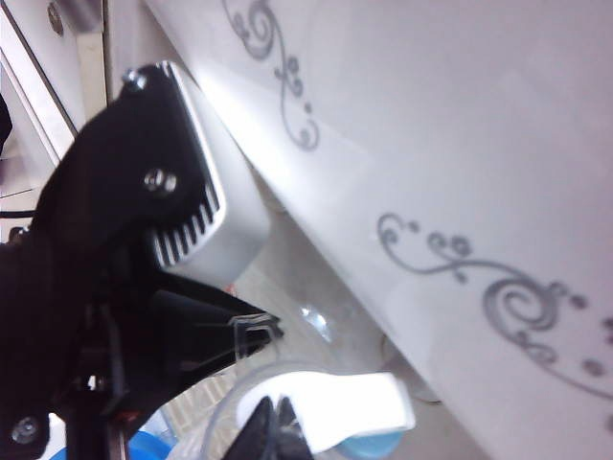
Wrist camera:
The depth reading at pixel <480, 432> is 4.0 in.
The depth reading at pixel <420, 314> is 3.9 in.
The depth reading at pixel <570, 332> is 3.0 in.
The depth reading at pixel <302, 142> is 4.3 in.
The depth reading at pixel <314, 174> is 4.3 in.
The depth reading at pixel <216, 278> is 4.2 in.
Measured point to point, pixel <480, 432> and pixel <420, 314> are 1.2 in apart.
